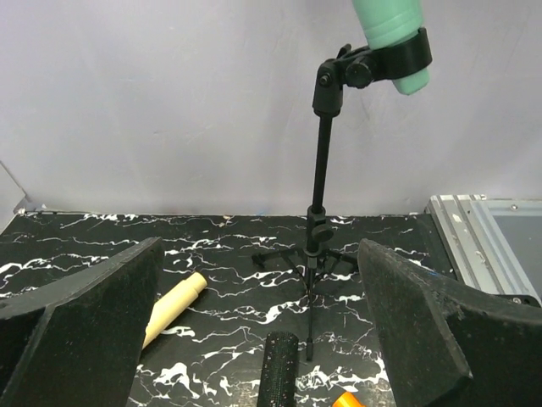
**Question:** Can you estimate how far the black tripod stand at column 320, row 212 is from the green microphone at column 391, row 34? No need to be exact. Spell it out.
**Answer:** nineteen centimetres

**Question:** How far from the camera would you say the spot at pixel column 331, row 215 is? No need to be exact. Spell it out.
**Answer:** fifty-seven centimetres

**Question:** What depth does the camera see the green microphone at column 391, row 34 at? No need to be exact. Spell it out.
**Answer:** nineteen centimetres

